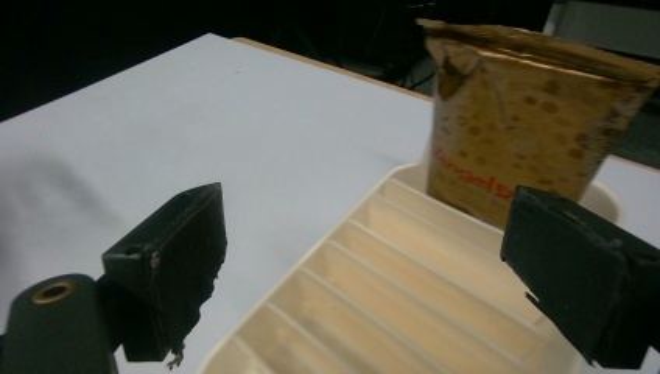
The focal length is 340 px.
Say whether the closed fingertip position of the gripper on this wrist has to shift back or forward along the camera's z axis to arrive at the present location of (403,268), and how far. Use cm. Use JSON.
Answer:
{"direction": "forward", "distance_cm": 9.3}

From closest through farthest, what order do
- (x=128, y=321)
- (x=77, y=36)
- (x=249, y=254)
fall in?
(x=128, y=321) → (x=249, y=254) → (x=77, y=36)

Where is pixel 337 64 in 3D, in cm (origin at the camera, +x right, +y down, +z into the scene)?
(3.8, -61.5, 170.7)

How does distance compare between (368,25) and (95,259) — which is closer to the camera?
(95,259)

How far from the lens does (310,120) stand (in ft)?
1.405

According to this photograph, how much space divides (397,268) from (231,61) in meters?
0.487

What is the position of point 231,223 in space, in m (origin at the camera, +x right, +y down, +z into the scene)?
(-0.093, 0.035, 0.320)

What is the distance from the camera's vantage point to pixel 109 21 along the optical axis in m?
0.945

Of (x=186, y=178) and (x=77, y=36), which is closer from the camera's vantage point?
(x=186, y=178)

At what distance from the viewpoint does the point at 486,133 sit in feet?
0.620

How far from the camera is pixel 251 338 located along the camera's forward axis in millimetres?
197

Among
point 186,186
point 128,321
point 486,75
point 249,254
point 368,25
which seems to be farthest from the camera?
point 368,25

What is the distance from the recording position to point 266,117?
0.442m

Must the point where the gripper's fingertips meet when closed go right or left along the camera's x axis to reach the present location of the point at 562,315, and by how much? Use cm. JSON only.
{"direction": "right", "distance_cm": 4.1}

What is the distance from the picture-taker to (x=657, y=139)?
1.263 m

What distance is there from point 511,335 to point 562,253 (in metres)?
0.126

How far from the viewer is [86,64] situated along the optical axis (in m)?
0.915

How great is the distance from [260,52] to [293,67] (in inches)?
3.52

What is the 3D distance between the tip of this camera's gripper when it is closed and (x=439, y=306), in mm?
113

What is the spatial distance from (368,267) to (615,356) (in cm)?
14.6

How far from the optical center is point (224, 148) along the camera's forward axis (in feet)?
1.316

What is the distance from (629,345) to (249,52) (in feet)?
2.018

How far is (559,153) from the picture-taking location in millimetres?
170

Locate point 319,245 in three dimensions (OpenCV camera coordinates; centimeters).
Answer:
(-0.6, 4.0, 23.1)

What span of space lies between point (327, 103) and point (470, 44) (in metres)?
0.292

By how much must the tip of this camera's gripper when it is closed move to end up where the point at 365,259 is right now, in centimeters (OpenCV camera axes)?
(1.4, 4.1, 10.9)
